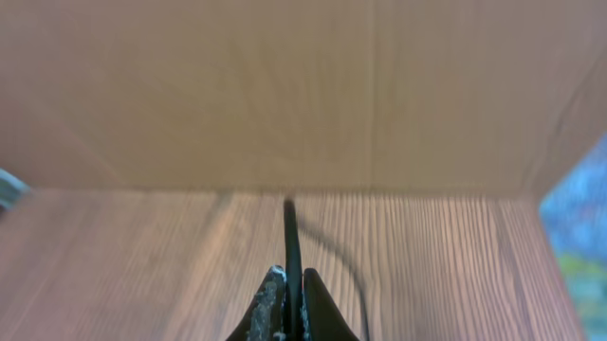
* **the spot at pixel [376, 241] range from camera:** 0.373 meters
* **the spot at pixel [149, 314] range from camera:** 0.369 meters
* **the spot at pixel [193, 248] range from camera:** 0.414 meters
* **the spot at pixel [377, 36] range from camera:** 0.245 meters
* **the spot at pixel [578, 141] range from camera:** 0.292 meters
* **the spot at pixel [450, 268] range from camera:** 0.337 meters
